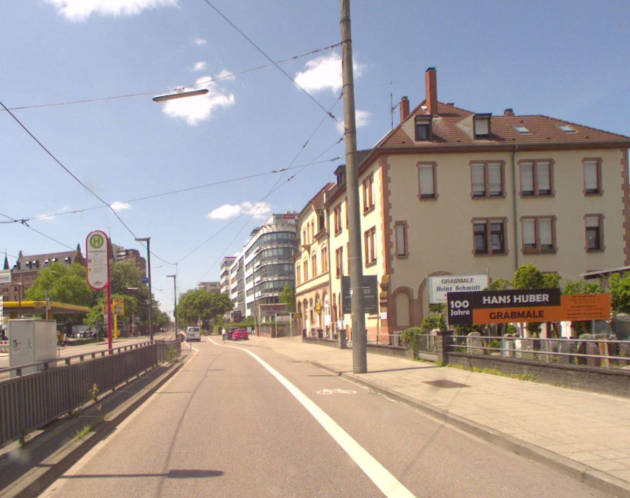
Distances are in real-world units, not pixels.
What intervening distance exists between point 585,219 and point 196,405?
2951 cm

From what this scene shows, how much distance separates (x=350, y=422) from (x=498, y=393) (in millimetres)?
3546

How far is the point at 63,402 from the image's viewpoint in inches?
245

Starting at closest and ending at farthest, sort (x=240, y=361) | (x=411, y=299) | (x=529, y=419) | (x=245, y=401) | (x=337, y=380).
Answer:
1. (x=529, y=419)
2. (x=245, y=401)
3. (x=337, y=380)
4. (x=240, y=361)
5. (x=411, y=299)

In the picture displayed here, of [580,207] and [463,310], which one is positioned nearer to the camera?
[463,310]

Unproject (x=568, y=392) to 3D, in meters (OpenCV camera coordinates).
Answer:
(4.43, 2.60, 9.06)

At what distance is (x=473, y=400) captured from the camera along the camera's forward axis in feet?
28.3

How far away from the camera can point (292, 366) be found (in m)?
17.4

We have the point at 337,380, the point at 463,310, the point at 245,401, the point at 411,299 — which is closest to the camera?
the point at 245,401

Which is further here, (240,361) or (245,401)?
(240,361)

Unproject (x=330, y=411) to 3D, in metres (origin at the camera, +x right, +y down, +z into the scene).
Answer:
(0.24, 2.80, 8.00)

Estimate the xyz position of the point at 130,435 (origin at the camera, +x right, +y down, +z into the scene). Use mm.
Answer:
(-2594, 2578, 5904)

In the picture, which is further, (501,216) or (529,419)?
(501,216)

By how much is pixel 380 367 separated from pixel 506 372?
12.8 feet

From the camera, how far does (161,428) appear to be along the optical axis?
20.7 feet

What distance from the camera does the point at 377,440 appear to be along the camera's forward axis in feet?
19.9

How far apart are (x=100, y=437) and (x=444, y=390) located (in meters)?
6.90

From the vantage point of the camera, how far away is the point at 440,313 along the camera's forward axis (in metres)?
17.2

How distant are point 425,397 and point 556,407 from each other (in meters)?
2.06

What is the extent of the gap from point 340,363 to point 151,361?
22.2 feet

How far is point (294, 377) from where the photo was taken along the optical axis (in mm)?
13632

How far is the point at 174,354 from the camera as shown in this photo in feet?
70.3

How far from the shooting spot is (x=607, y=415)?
23.1 feet
